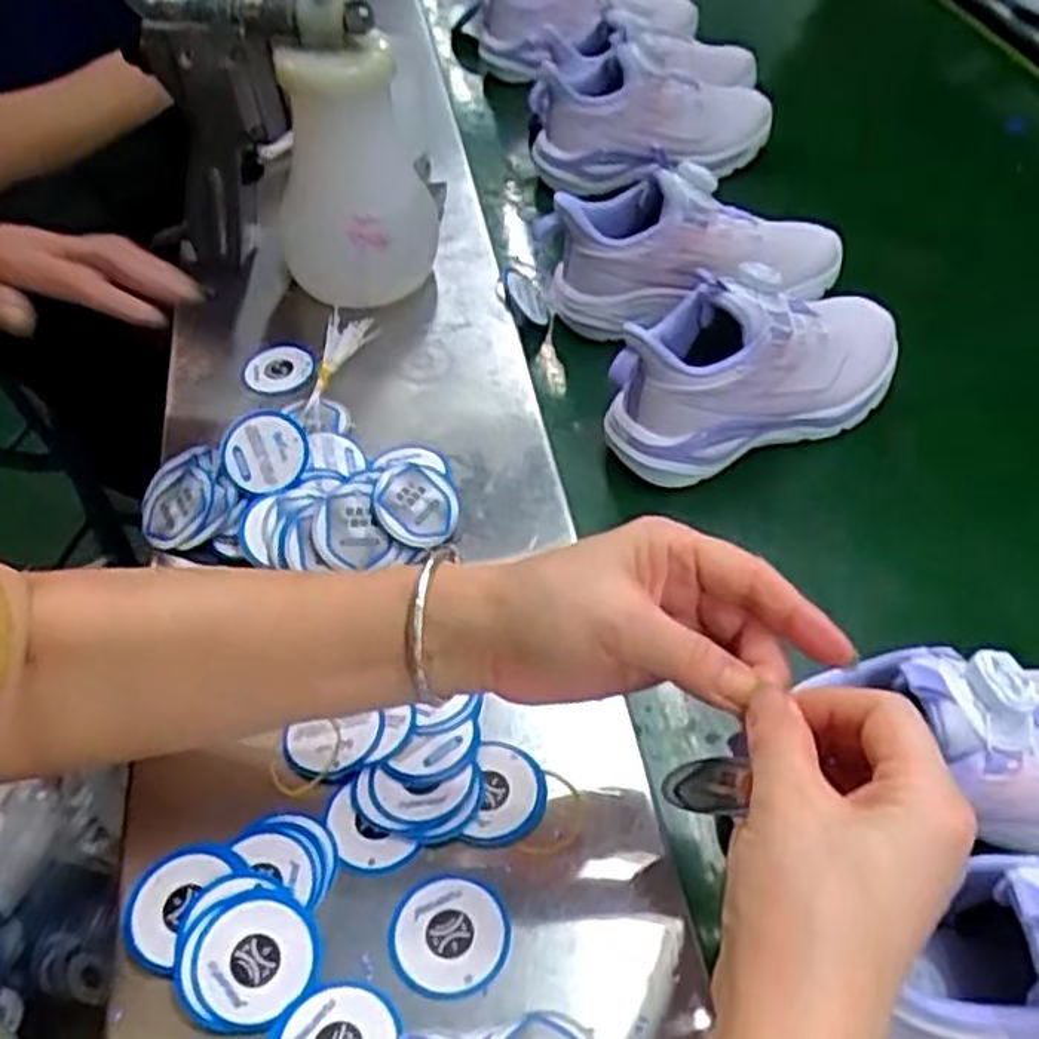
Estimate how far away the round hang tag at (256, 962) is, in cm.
38.6
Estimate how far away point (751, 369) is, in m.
0.55
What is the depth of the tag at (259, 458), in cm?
54.4
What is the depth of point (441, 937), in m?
0.40
